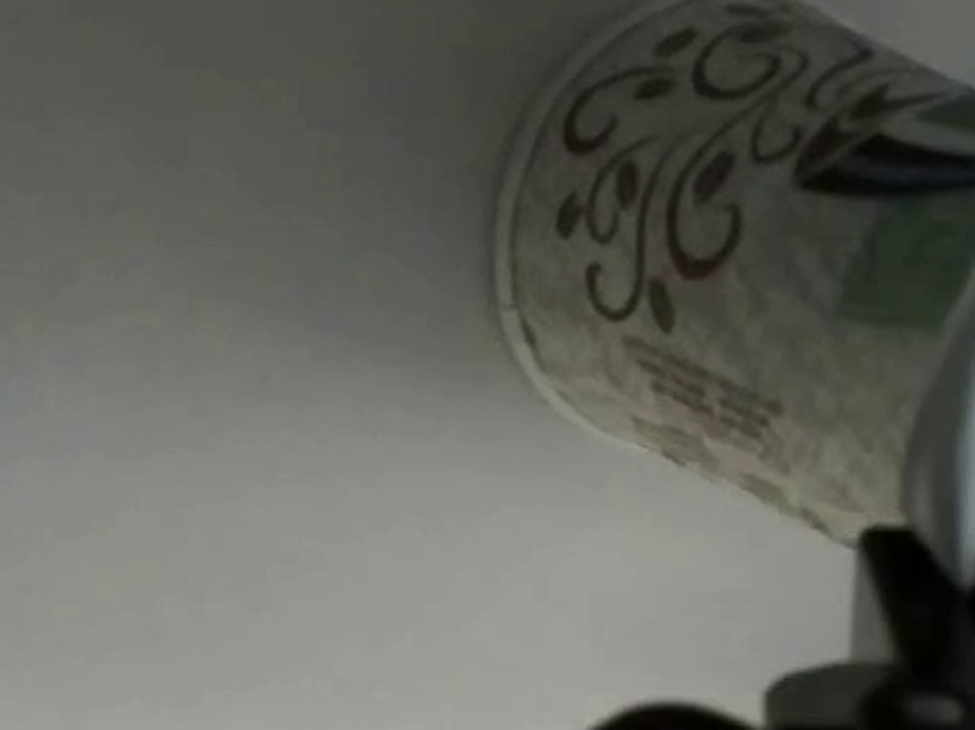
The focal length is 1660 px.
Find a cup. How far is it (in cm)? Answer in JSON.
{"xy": [758, 184], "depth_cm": 23.3}
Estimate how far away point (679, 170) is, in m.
0.25
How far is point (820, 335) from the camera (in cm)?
21.9
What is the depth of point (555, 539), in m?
0.31
